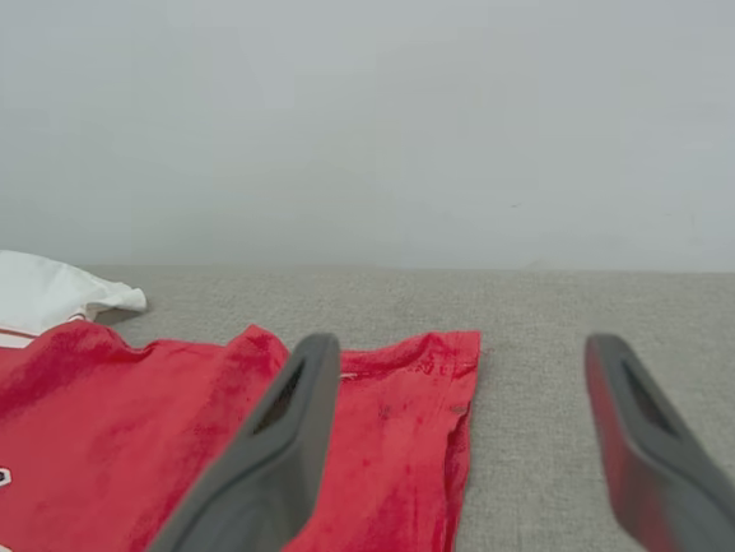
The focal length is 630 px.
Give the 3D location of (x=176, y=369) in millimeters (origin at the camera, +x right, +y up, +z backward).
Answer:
(-105, -51, -357)

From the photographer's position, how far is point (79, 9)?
0.604m

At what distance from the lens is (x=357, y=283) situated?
17.66 inches

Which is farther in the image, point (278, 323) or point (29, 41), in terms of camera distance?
point (29, 41)

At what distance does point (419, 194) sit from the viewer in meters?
0.617

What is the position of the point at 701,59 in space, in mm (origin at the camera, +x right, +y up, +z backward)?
(280, 185, -499)

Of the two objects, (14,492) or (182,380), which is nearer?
(14,492)

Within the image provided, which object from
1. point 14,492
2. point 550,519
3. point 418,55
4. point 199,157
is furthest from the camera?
point 199,157

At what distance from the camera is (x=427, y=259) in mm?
651

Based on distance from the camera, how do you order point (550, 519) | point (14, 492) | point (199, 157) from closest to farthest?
point (550, 519), point (14, 492), point (199, 157)

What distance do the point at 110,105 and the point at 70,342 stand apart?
0.353 metres

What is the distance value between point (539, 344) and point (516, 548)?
0.139m

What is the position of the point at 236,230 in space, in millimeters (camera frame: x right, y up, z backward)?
(-136, 48, -683)

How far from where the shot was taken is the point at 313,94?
0.592 meters

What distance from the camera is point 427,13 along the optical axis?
53.5cm

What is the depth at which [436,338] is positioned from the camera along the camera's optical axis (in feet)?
1.086

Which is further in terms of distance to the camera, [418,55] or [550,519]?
[418,55]

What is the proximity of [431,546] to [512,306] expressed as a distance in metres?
0.196

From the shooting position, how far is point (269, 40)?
22.73 inches

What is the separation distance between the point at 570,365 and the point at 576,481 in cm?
8.6

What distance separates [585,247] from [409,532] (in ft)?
1.446

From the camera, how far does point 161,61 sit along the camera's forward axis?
0.611 m

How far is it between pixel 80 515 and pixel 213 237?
0.445 metres
